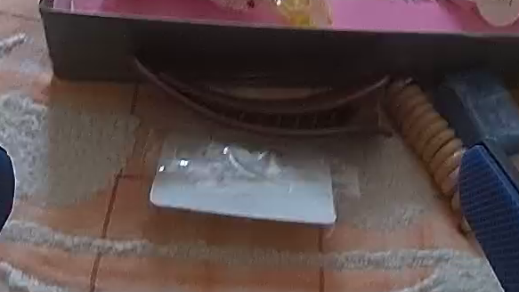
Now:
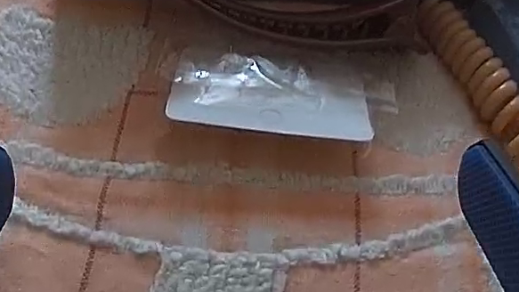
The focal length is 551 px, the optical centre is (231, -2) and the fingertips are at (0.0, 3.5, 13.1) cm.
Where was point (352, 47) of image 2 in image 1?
[320, 136]
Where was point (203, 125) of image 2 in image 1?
[183, 209]
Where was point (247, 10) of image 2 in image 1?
[224, 101]
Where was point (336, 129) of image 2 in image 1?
[303, 213]
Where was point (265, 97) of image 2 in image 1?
[239, 183]
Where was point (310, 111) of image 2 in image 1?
[279, 196]
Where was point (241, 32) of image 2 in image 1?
[218, 123]
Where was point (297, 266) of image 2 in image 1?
out of view
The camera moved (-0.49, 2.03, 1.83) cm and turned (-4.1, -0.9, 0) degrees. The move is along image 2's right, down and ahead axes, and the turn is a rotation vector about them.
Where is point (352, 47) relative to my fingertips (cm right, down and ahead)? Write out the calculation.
In image 1: (320, 136)
Lens distortion: too large to triangulate
Depth by eye ≈ 18.6 cm
Right of the camera = (x - centre x) × depth / focal length = (352 - 231) × 18.6 / 551 = 4.1 cm
Down from the camera = (y - centre y) × depth / focal length = (47 - (-2)) × 18.6 / 551 = 1.7 cm
From the fingertips = (right, down, depth) - fingertips = (4.1, 1.7, 18.6) - (0.0, 3.5, 13.1) = (4.1, -1.8, 5.5) cm
Between the fingers? no
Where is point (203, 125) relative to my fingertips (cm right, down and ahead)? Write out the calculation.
In image 1: (183, 209)
Lens distortion: too large to triangulate
Depth by eye ≈ 16.1 cm
Right of the camera = (x - centre x) × depth / focal length = (203 - 231) × 16.1 / 551 = -0.8 cm
Down from the camera = (y - centre y) × depth / focal length = (125 - (-2)) × 16.1 / 551 = 3.7 cm
From the fingertips = (right, down, depth) - fingertips = (-0.8, 3.7, 16.1) - (0.0, 3.5, 13.1) = (-0.8, 0.2, 3.0) cm
Between the fingers? no
